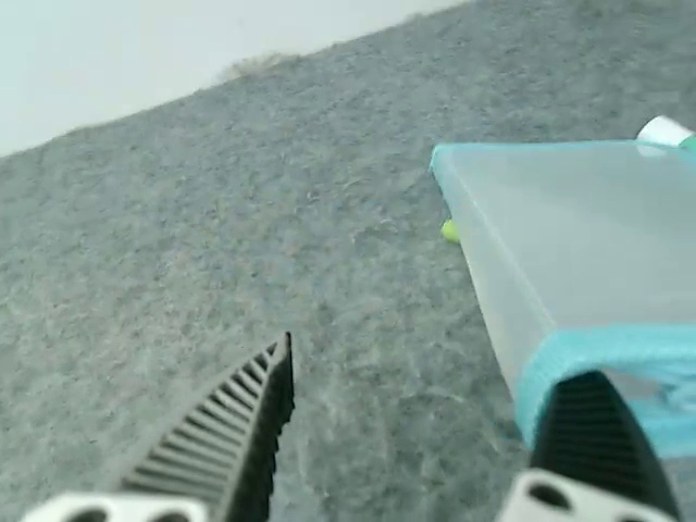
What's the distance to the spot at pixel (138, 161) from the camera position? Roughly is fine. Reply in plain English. It's 38 cm away.
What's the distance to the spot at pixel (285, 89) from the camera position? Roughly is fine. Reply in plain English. It's 41 cm away.
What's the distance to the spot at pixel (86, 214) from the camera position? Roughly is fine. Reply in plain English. It's 34 cm away.
